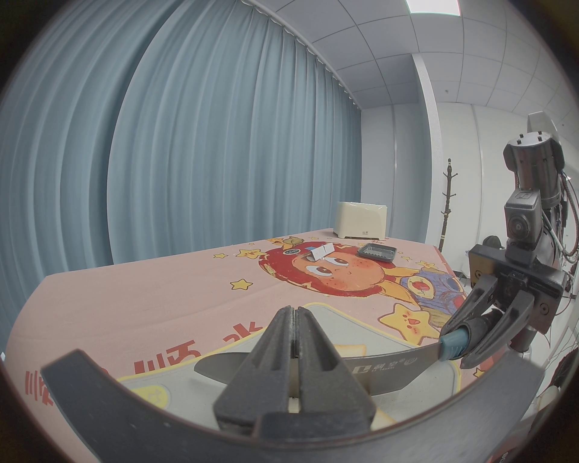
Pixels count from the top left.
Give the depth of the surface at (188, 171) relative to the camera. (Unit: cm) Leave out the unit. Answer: 73
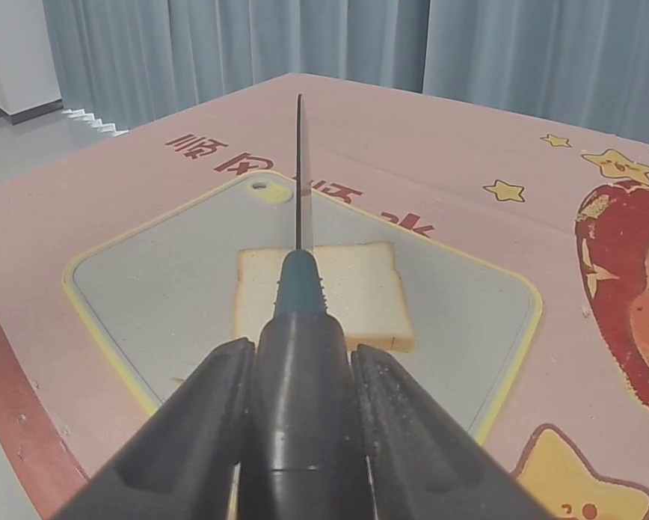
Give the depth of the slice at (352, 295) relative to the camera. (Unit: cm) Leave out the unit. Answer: 22
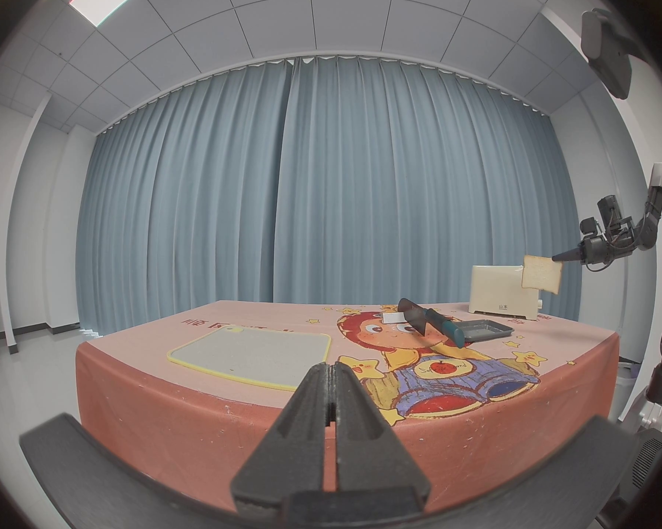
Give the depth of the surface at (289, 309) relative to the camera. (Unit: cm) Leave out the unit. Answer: 63
